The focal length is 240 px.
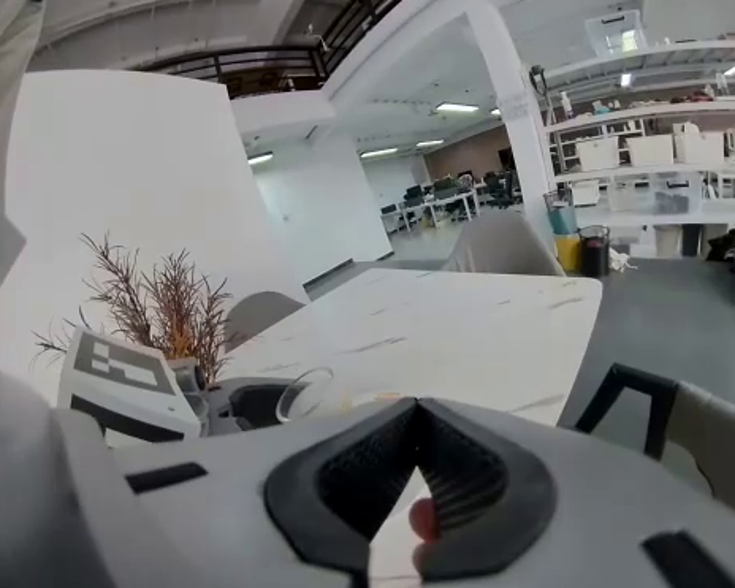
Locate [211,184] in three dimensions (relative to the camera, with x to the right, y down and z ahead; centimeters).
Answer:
(-88.7, -58.7, 118.4)

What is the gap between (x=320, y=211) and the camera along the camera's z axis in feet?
14.490

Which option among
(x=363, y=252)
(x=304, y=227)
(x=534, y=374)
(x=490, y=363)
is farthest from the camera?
(x=363, y=252)

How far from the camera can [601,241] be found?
1133 millimetres

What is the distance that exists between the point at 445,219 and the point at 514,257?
221.72 inches

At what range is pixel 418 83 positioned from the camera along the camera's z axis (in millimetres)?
2814

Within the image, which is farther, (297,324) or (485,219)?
(485,219)

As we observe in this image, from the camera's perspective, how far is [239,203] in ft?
4.223

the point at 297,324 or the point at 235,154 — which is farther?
the point at 235,154

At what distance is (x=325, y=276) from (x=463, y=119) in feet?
15.879

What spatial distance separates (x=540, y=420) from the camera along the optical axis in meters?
0.165

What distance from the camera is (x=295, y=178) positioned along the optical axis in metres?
4.096

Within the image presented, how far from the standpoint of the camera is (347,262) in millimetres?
4844

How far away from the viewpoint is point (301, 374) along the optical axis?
395 millimetres

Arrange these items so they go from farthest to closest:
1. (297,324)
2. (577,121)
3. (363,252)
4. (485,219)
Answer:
1. (363,252)
2. (577,121)
3. (485,219)
4. (297,324)

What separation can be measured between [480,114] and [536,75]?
4302 mm

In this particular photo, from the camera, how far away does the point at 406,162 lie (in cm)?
573.8

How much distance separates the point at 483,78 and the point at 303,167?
11.632 ft

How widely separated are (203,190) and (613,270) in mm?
2738

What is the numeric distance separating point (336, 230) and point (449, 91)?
334.3 centimetres

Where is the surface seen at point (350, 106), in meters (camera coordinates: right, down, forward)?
(-0.319, -2.543, 2.797)

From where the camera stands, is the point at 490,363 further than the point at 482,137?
No

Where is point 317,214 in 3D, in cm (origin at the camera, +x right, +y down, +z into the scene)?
(-96.3, -147.4, 440.5)
